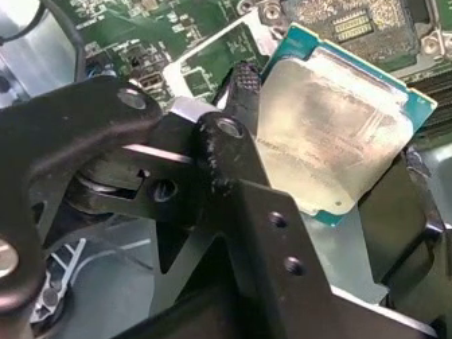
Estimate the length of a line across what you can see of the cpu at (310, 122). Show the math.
True size ≈ 4.2 cm
Endpoints: (259, 93), (389, 167)
Size in pixels = sqrt((389 - 259)^2 + (167 - 93)^2) = 150 px
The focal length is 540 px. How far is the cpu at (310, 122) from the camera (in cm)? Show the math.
Depth = focal length * true size / size in pixels = 540 * 4.2 / 150 = 15.1 cm
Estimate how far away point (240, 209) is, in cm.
8.6
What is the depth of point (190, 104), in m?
0.123
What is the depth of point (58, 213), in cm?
9.6
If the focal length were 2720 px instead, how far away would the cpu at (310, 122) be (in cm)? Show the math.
Depth = focal length * true size / size in pixels = 2720 * 4.2 / 150 = 76.2 cm
